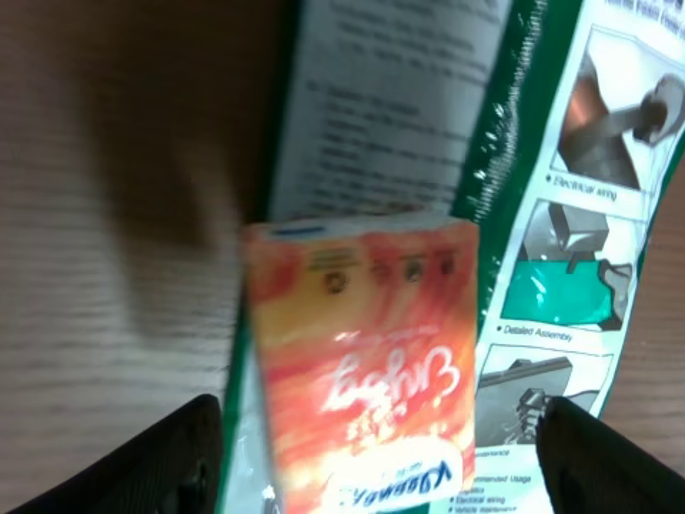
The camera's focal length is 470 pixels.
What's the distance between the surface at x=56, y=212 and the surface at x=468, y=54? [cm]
11.0 centimeters
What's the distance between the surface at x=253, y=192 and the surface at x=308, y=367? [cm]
5.2 centimeters
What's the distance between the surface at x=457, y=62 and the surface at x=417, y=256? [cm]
5.5 centimeters
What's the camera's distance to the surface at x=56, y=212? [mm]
118 millimeters
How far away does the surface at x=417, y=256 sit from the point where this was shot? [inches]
3.9 inches
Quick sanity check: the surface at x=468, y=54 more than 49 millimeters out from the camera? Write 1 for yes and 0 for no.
1
